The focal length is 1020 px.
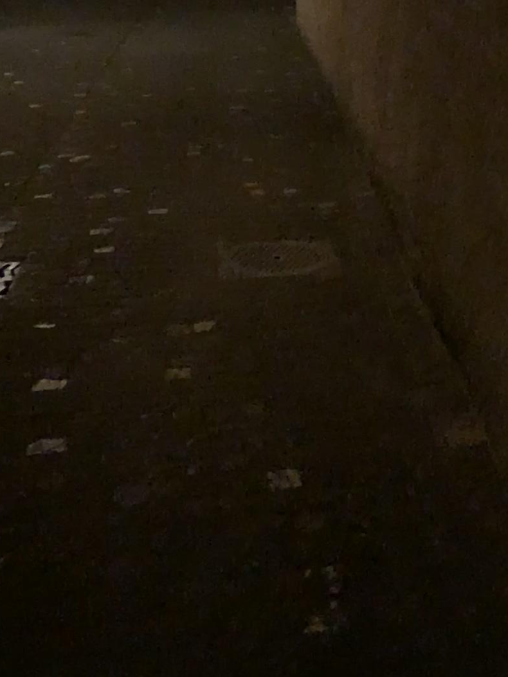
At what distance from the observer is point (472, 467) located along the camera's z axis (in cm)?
266

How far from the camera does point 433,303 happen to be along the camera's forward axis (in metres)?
3.67

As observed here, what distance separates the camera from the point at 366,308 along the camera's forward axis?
384 centimetres

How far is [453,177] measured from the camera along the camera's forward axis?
328 cm

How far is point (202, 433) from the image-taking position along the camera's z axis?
9.56 ft

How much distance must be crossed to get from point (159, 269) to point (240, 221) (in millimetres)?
759

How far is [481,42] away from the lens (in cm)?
294

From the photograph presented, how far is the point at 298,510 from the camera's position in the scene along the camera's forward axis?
2504mm

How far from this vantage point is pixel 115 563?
7.66 ft

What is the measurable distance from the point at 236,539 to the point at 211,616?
28cm

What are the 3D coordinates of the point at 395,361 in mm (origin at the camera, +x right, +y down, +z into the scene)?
(463, 74, 3345)

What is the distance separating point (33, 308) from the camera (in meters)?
3.95

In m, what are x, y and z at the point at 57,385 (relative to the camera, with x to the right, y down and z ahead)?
(-0.62, 0.15, 3.27)

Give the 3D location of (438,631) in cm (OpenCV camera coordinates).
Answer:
(37, 58, 207)
